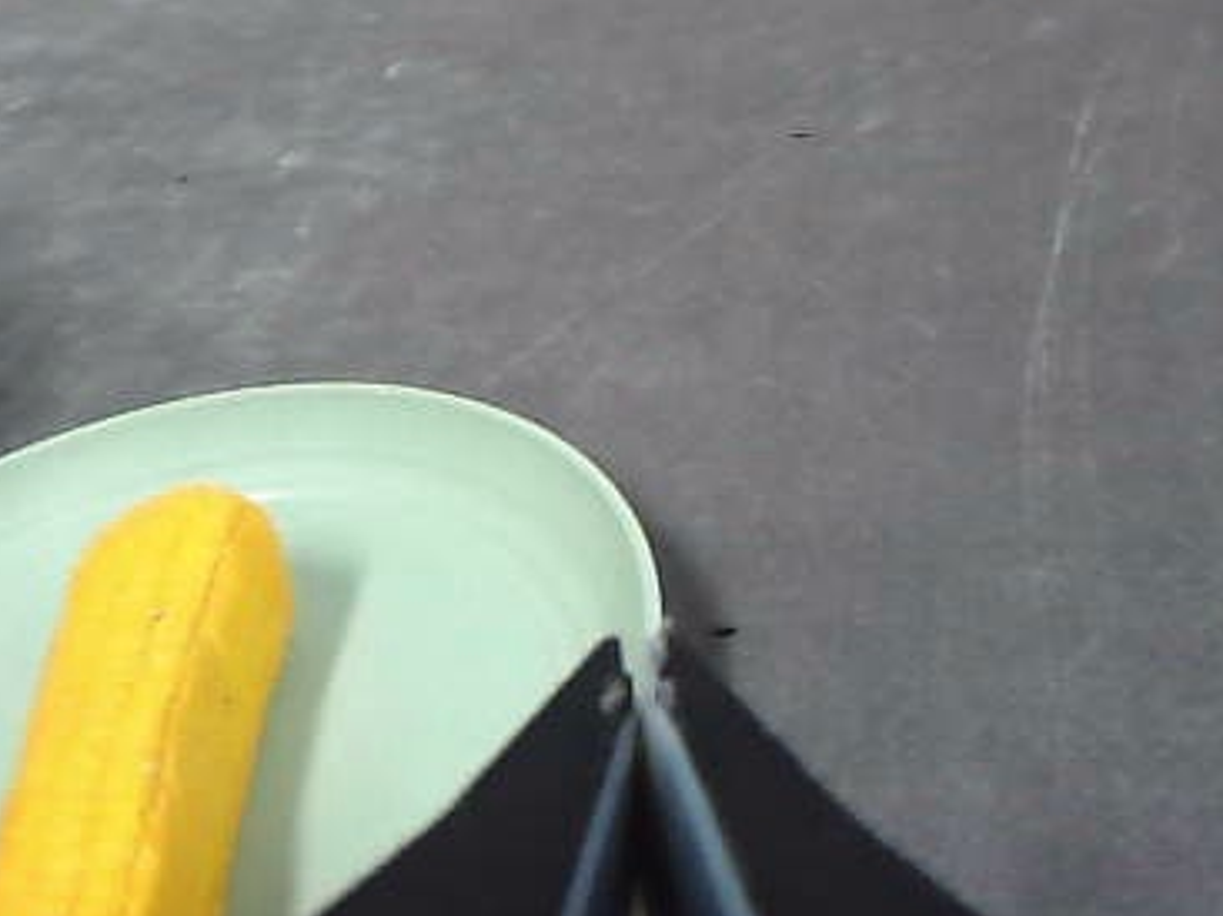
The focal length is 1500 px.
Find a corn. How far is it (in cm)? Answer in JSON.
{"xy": [152, 727], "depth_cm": 25.7}
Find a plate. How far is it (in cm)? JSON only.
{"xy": [449, 556], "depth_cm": 33.5}
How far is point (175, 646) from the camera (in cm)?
27.3
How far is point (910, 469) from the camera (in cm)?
34.7
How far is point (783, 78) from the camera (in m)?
0.549
